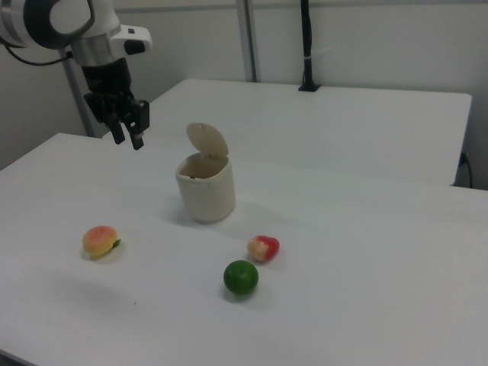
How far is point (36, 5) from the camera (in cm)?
61.4
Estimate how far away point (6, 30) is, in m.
0.644
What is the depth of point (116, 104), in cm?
81.4
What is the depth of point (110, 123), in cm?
87.1
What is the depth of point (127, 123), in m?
0.832
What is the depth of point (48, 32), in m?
0.632
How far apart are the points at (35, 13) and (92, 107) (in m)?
0.264
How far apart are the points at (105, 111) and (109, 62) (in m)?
0.110
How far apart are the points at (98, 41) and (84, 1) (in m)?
0.075
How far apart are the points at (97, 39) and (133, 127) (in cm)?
17.4
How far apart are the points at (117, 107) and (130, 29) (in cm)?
13.5
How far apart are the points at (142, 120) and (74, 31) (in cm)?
20.2
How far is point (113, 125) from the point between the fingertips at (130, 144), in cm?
4.7
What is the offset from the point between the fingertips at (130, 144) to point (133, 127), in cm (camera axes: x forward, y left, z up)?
-5.2, -2.0, 2.6
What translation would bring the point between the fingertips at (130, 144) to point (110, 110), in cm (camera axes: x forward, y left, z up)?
-5.0, 2.4, 5.7
